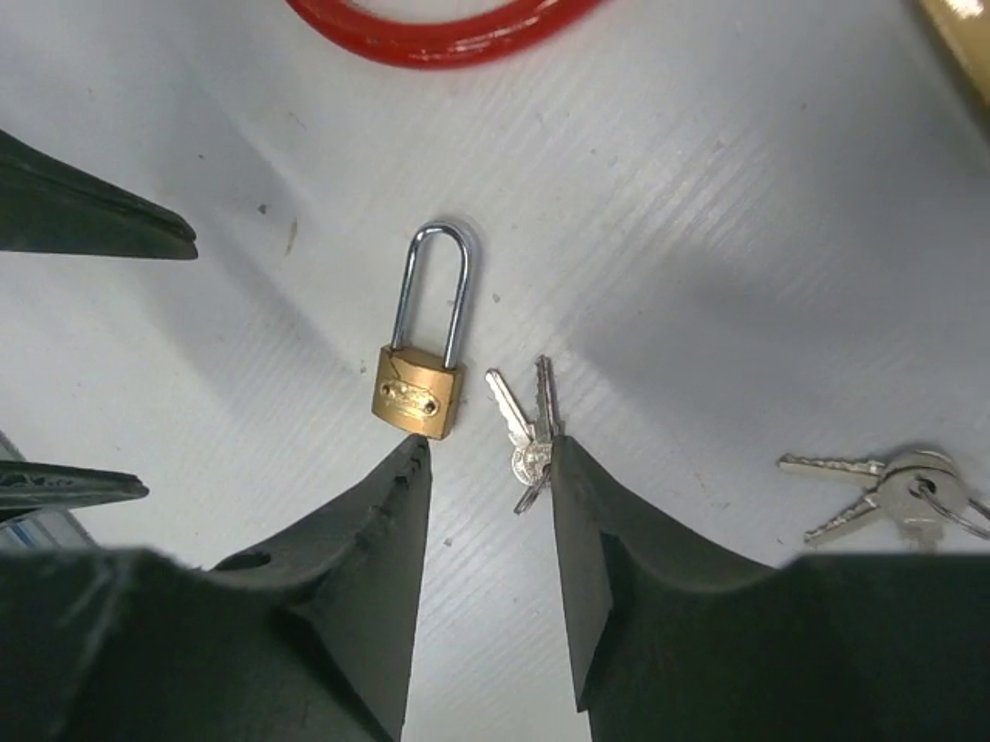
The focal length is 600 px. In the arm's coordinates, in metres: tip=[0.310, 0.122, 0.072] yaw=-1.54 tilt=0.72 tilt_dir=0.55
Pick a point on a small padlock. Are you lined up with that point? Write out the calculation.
Small padlock: pixel (418, 382)
Where the gripper would land if lowered vertically: (561, 387)
Gap right in the picture ≈ -0.048 m
Gap up in the picture ≈ -0.002 m
Picture right, in the arm's axes = (cos(yaw), sin(yaw)) = (cos(-1.54), sin(-1.54)) = (0.031, -1.000)
Picture up, in the arm's axes = (-sin(yaw), cos(yaw)) = (1.000, 0.031)
Move = gap right × picture right + gap up × picture up = -0.048 × (0.031, -1.000) + (-0.002) × (1.000, 0.031) = (-0.003, 0.048) m
New position = tip + move = (0.310, 0.122) + (-0.003, 0.048) = (0.307, 0.170) m
Distance to move = √((-0.003)² + 0.048²) = 0.048 m
Lined up (within 0.02 m)? 0.048 ≥ 0.02, so no
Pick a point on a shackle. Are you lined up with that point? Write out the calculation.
Shackle: pixel (438, 228)
Where the gripper would land if lowered vertically: (561, 387)
Gap right in the picture ≈ -0.043 m
Gap up in the picture ≈ 0.050 m
Picture right, in the arm's axes = (cos(yaw), sin(yaw)) = (cos(-1.54), sin(-1.54)) = (0.031, -1.000)
Picture up, in the arm's axes = (-sin(yaw), cos(yaw)) = (1.000, 0.031)
Move = gap right × picture right + gap up × picture up = -0.043 × (0.031, -1.000) + 0.050 × (1.000, 0.031) = (0.049, 0.045) m
New position = tip + move = (0.310, 0.122) + (0.049, 0.045) = (0.359, 0.167) m
Distance to move = √(0.049² + 0.045²) = 0.067 m
Lined up (within 0.02 m)? 0.067 ≥ 0.02, so no
